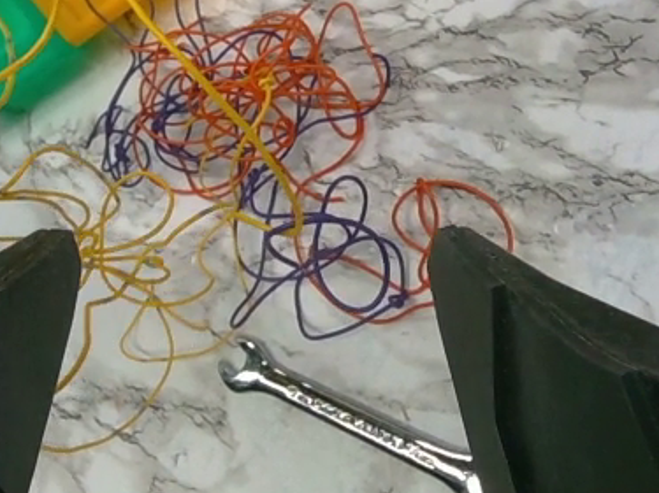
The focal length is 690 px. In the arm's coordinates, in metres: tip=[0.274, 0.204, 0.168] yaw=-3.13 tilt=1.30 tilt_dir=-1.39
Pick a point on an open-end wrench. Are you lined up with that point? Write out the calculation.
Open-end wrench: pixel (426, 453)
Going straight down, the gripper lands at: (475, 324)
Offset right in the image ≈ -0.025 m
Offset up in the image ≈ -0.046 m
Image right, in the arm's axes = (cos(yaw), sin(yaw)) = (cos(-3.13), sin(-3.13)) = (-1.000, -0.012)
Image up, in the arm's axes = (-sin(yaw), cos(yaw)) = (0.012, -1.000)
Move = offset right × image right + offset up × image up = -0.025 × (-1.000, -0.012) + (-0.046) × (0.012, -1.000) = (0.024, 0.046) m
Goal = tip + move = (0.274, 0.204) + (0.024, 0.046) = (0.298, 0.250) m
Distance to move = √(0.024² + 0.046²) = 0.052 m
Lined up (within 0.02 m)? 0.052 ≥ 0.02, so no
